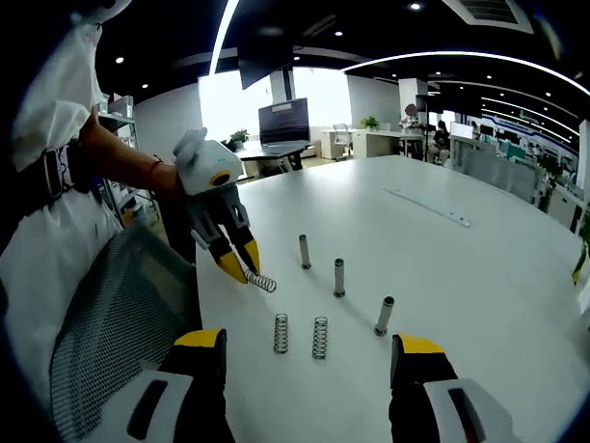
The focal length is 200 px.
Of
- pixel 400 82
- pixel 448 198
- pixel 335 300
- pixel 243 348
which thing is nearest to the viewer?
pixel 243 348

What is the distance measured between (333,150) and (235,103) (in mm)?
2361

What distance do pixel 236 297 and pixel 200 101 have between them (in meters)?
4.340

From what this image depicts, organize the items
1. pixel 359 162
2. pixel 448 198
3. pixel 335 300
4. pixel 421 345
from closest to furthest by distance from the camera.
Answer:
pixel 421 345
pixel 335 300
pixel 448 198
pixel 359 162

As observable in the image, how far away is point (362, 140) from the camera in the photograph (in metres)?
3.616

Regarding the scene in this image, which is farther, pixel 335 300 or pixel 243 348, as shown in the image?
pixel 335 300

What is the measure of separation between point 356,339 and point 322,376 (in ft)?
0.196

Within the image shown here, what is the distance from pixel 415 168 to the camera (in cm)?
85.1

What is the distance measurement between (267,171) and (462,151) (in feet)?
7.535

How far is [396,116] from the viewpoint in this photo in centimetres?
499.3

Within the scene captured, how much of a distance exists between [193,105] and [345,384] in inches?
177.42

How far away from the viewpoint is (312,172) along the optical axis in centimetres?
86.5

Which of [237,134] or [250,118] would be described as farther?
[250,118]

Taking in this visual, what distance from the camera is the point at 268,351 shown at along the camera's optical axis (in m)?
0.197

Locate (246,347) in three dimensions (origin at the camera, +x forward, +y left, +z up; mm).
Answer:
(203, 59, -147)

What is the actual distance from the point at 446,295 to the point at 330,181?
1.837ft

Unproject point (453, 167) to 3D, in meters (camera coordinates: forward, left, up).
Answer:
(1.493, -1.516, 0.561)

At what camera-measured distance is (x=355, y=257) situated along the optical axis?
0.331 m

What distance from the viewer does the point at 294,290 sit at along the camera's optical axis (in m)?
0.282

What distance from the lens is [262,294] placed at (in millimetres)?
281

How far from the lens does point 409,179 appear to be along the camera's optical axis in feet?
2.257

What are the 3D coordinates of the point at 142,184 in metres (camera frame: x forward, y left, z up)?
(0.247, 0.235, 0.061)

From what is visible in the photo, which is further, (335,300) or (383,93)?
(383,93)
